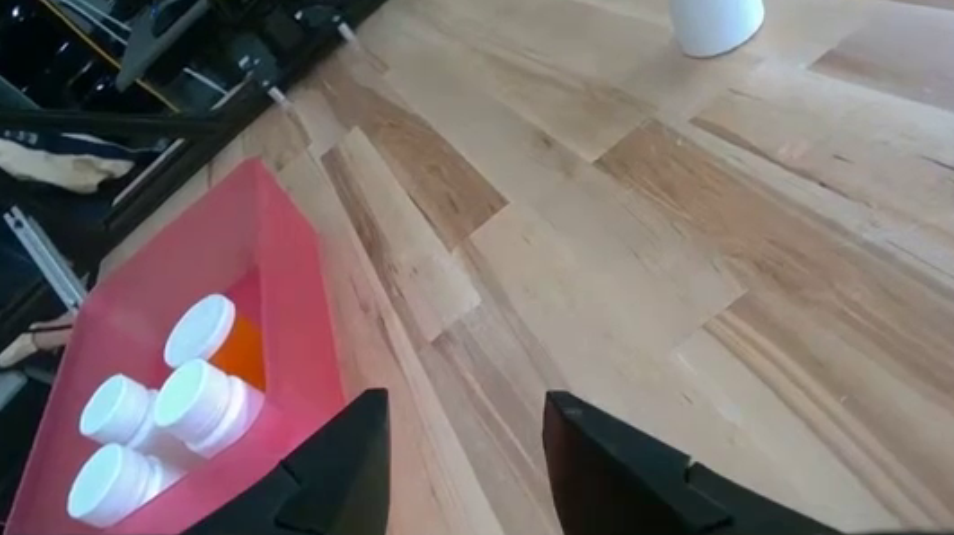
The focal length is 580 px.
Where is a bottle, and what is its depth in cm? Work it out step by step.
Position in the image: (207, 406)
Opposite edges: (183, 442), (226, 376)
Apparent size = sqrt((226 - 183)^2 + (442 - 376)^2) = 79 px
True size ≈ 3.6 cm
Depth = focal length * true size / apparent size = 580 * 3.6 / 79 = 26.4 cm
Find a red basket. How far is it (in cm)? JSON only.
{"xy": [236, 248], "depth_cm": 45.2}
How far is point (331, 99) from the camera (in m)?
0.590
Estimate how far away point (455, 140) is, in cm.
40.3
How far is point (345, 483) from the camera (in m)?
0.070
